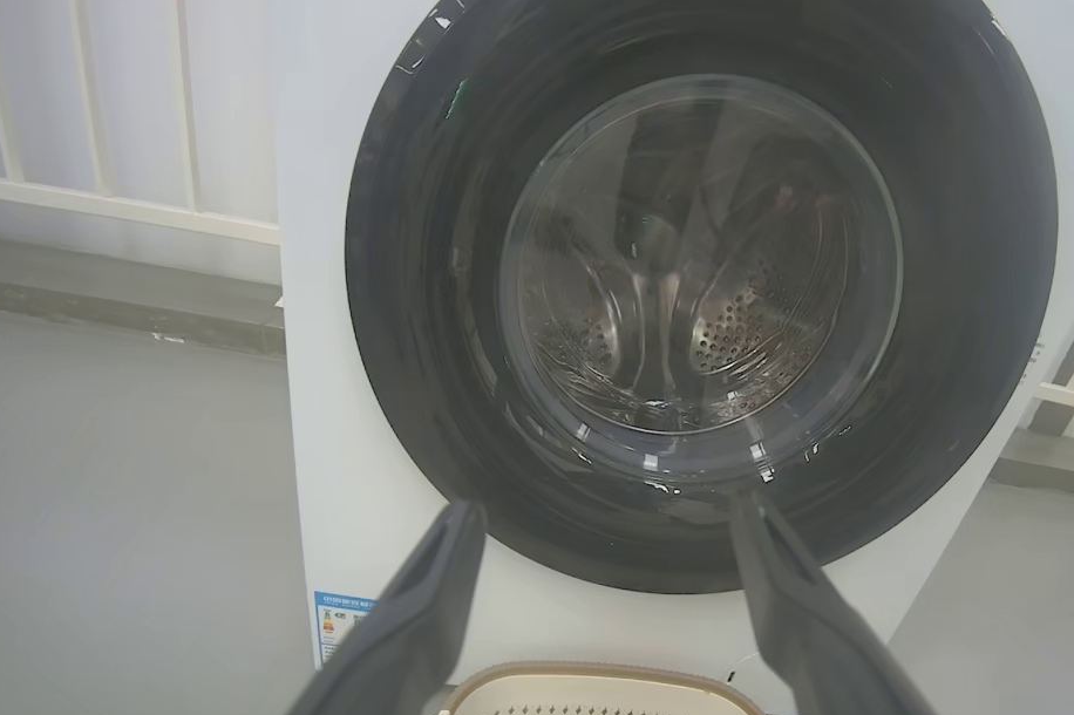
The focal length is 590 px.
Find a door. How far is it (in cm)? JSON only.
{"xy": [977, 291], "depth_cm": 39.1}
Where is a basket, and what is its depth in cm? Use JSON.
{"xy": [602, 676], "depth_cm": 52.7}
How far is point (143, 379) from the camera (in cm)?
100.3
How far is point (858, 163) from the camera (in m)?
0.380
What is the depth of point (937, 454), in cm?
44.3
